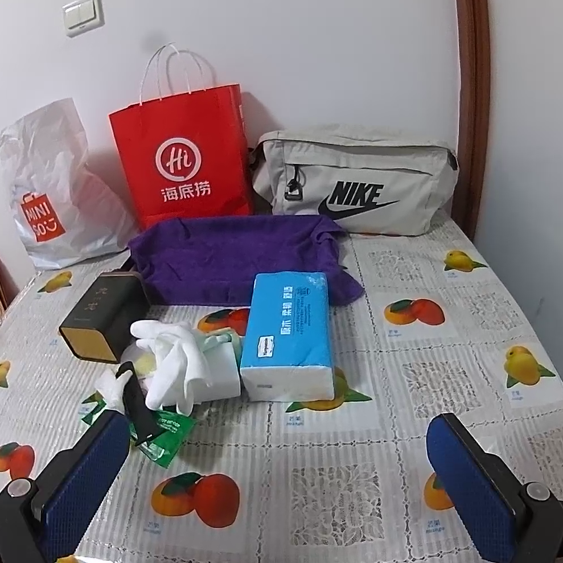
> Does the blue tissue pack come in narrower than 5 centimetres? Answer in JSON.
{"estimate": false}
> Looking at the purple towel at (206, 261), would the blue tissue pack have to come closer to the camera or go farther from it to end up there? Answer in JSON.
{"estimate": "farther"}
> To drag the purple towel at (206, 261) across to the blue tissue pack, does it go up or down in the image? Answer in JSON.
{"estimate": "down"}
